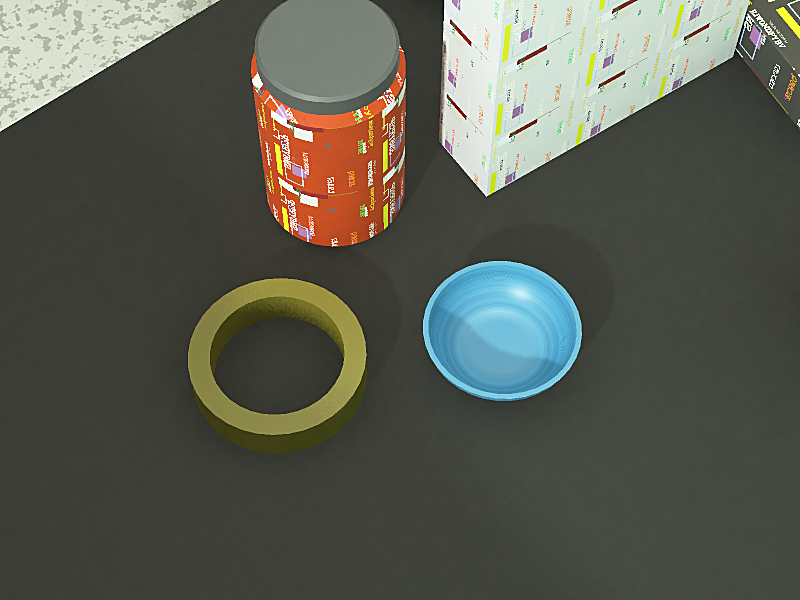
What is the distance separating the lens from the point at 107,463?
83.5cm

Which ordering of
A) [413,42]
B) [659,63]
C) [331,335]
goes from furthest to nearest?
[413,42] > [659,63] > [331,335]

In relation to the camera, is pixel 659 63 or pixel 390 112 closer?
pixel 390 112

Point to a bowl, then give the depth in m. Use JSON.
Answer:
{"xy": [502, 330], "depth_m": 0.875}

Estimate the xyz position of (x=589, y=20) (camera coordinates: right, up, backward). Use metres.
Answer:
(0.107, 0.157, -0.841)

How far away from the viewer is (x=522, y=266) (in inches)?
34.31

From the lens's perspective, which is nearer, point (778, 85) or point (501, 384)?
point (501, 384)

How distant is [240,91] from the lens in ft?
3.184

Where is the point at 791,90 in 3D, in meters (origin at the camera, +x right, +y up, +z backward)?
(0.247, 0.132, -0.945)

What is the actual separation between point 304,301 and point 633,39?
0.819 feet

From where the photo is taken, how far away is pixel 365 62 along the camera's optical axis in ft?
2.624

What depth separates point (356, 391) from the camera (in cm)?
83.5

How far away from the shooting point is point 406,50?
98.8cm

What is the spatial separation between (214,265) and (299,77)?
0.156 m

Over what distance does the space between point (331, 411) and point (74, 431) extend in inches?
5.83

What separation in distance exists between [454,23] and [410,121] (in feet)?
0.414

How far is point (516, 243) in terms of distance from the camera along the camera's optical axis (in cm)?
91.1

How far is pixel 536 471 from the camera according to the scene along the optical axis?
0.833 meters
